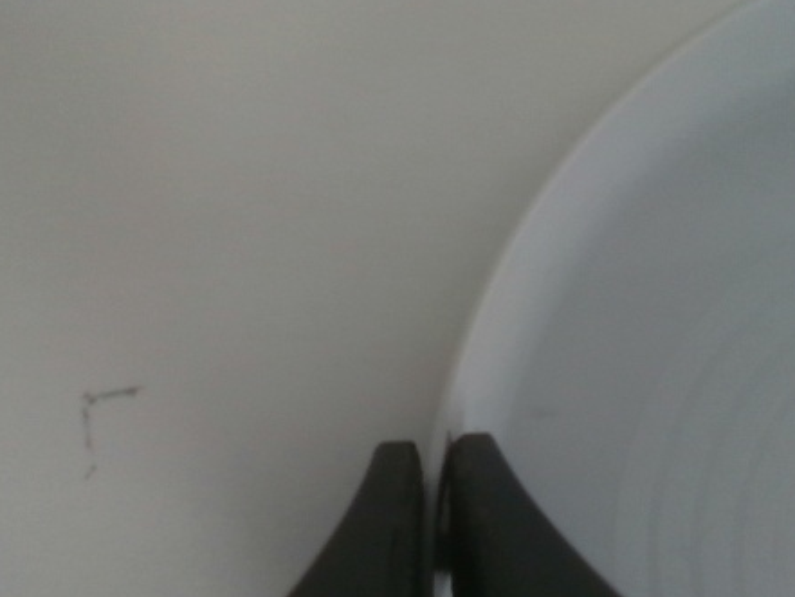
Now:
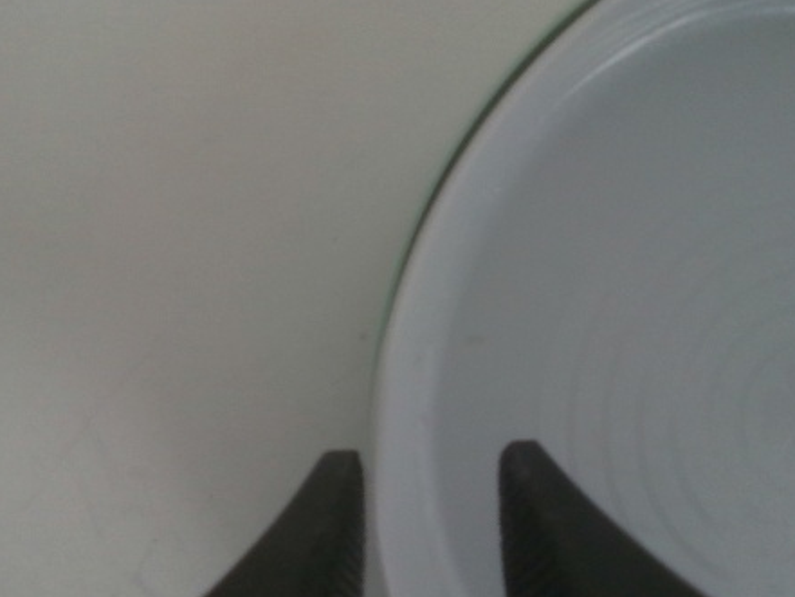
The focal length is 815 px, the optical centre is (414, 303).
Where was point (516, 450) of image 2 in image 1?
on the gripper
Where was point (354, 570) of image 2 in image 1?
on the gripper
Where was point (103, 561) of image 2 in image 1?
out of view
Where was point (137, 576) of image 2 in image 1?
out of view
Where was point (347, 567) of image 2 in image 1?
on the gripper
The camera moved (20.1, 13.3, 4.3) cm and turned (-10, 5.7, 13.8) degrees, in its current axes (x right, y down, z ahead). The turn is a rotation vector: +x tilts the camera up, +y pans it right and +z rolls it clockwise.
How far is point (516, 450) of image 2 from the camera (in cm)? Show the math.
Same point in image 1: it moves with the camera, so can't triangulate
Depth ≈ 11.7 cm
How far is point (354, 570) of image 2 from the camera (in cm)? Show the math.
Same point in image 1: it moves with the camera, so can't triangulate
Depth ≈ 10.1 cm
